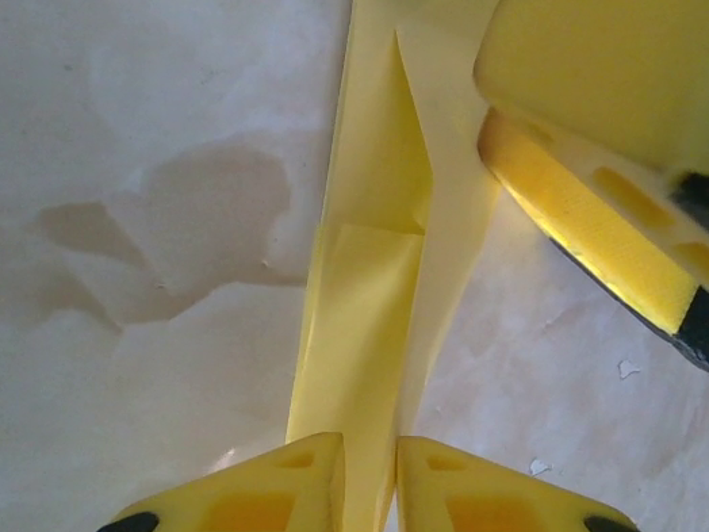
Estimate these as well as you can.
The photo places the point at 310,222 at a depth of one hundred one millimetres.
The distance from the camera to the point at 390,377 is one hundred seventeen millimetres.
Relative to the camera, the point at 383,525 sits at a depth of one hundred twenty-two millimetres.
The point at 261,102 lies at roughly ninety-two millimetres from the camera.
The camera is separated from the point at 217,46 by eighty-six millimetres.
The point at 172,241 appears at a camera distance of eighty-seven millimetres.
